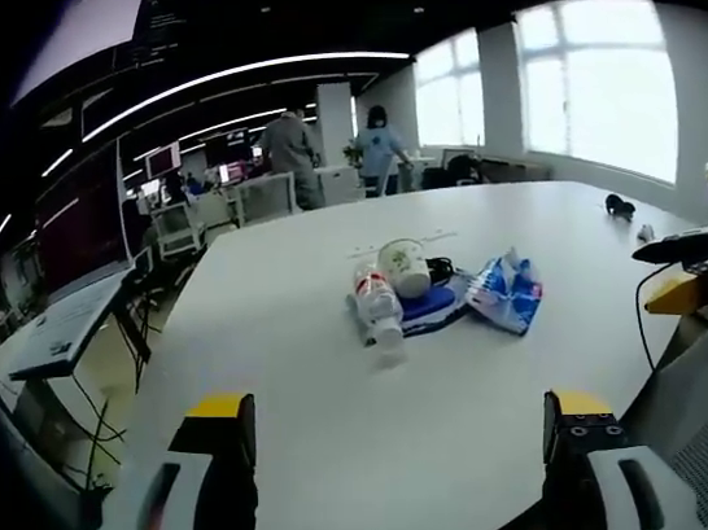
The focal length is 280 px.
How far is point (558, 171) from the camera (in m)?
2.25
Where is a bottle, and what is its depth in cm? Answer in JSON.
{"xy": [377, 302], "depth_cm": 35.7}
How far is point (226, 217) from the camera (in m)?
3.70
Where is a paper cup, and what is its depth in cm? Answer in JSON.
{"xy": [403, 266], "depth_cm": 40.7}
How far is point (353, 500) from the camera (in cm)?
17.7
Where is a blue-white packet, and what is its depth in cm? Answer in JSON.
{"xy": [507, 292], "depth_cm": 34.5}
